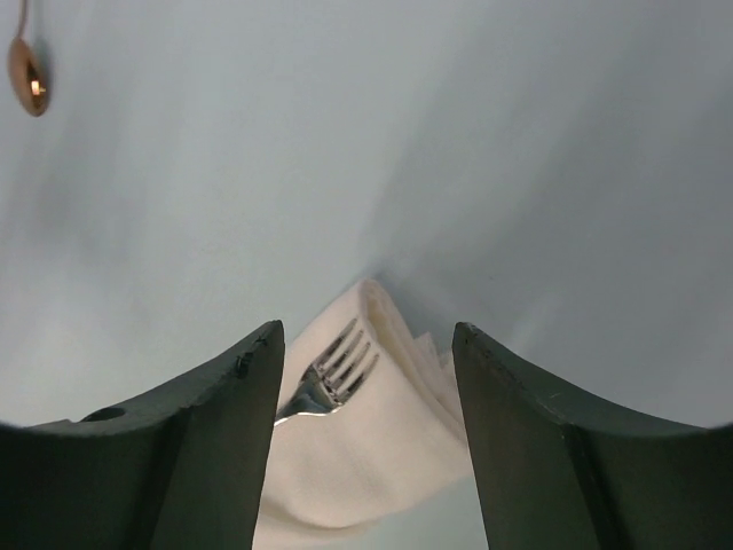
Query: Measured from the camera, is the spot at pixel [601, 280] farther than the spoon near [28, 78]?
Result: No
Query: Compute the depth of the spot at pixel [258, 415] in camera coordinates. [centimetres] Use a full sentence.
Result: In camera coordinates, the spot at pixel [258, 415] has a depth of 11.7 centimetres.
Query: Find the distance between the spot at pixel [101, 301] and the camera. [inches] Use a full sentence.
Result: The range from the camera to the spot at pixel [101, 301] is 12.3 inches.
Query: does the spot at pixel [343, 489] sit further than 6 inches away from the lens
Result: Yes
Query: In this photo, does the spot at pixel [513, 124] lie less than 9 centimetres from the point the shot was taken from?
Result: No
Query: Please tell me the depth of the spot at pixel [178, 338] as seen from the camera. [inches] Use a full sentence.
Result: The spot at pixel [178, 338] appears at a camera distance of 11.0 inches.
